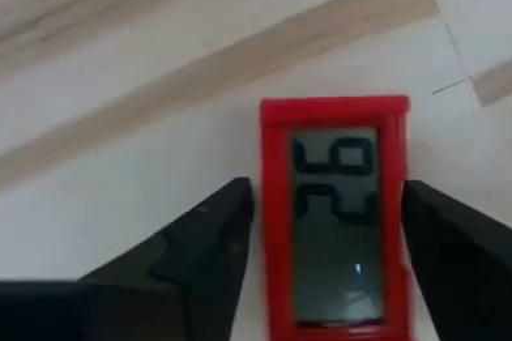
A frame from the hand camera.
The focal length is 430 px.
- the red timer at (333, 137) distance from fingertips: 16 millimeters.
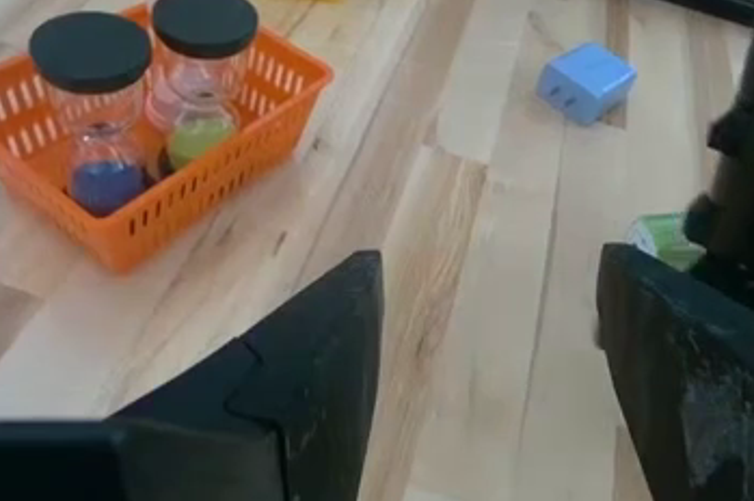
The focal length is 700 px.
- the small blue block at (586, 76) distance from fingertips: 390 millimeters.
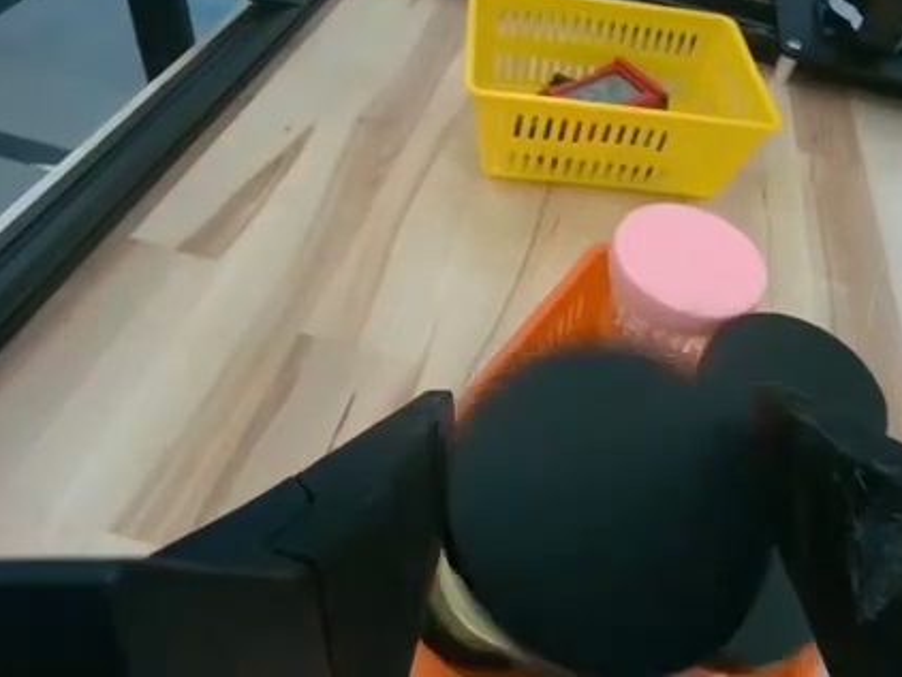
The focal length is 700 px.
- the pink cylinder at (687, 268) distance from fingertips: 88 millimeters.
